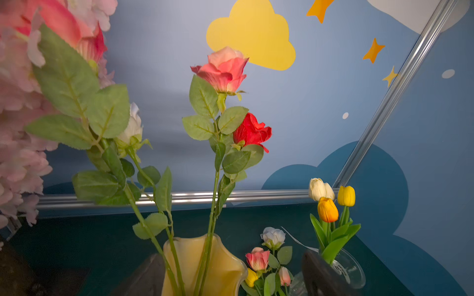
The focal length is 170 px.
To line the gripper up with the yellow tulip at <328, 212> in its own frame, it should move 0.17 m to the right and 0.12 m down.
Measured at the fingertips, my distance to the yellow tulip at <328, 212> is 0.26 m.
